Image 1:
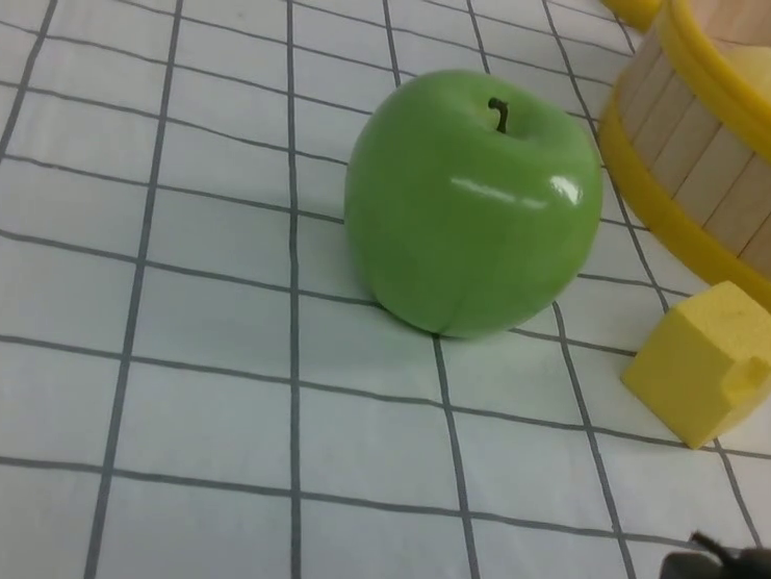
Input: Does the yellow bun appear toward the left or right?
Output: right
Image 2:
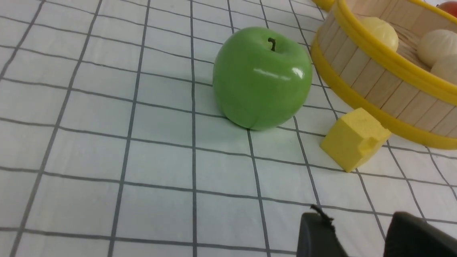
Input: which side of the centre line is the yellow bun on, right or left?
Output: right
